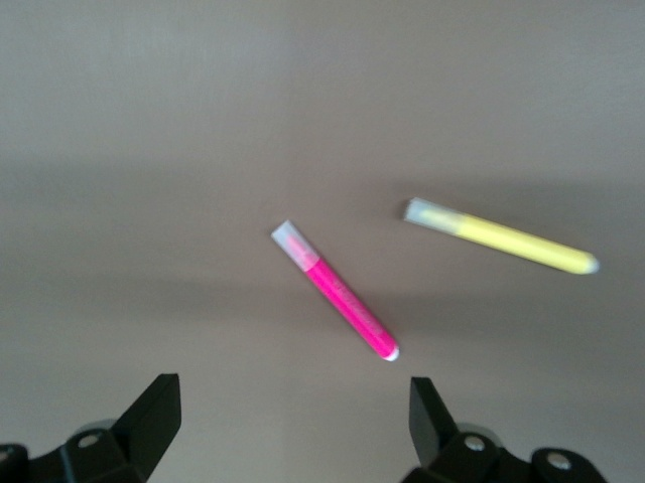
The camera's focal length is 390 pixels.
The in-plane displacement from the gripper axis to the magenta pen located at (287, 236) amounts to 0.015 m to the left and 0.051 m up.
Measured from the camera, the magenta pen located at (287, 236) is 0.277 m away.
